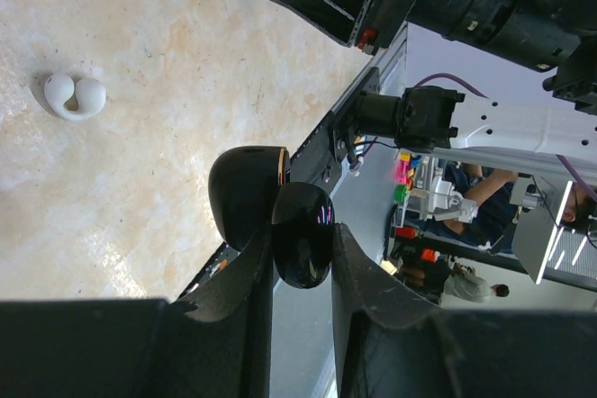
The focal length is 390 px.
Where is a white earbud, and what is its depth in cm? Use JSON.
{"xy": [58, 85], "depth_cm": 18.2}
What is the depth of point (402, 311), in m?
0.070
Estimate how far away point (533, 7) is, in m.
0.223
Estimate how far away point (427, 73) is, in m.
0.838
